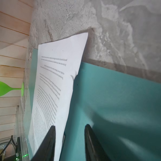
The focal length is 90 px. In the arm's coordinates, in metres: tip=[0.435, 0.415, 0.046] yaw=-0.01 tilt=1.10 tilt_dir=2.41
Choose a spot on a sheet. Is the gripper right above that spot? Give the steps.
Sheet: pixel (57, 77)
Going straight down, the gripper lands at: (84, 125)
Error right in the image ≈ -0.061 m
Error up in the image ≈ 0.063 m
Image right, in the arm's axes = (cos(yaw), sin(yaw)) = (cos(-0.01), sin(-0.01)) = (1.000, -0.010)
Image up, in the arm's axes = (-sin(yaw), cos(yaw)) = (0.010, 1.000)
Move = error right × image right + error up × image up = -0.061 × (1.000, -0.010) + 0.063 × (0.010, 1.000) = (-0.060, 0.064) m
Target = tip + move = (0.435, 0.415) + (-0.060, 0.064) = (0.375, 0.479) m
Distance to move = √((-0.060)² + 0.064²) = 0.088 m
Lined up (within 0.02 m)? 0.088 ≥ 0.02, so no
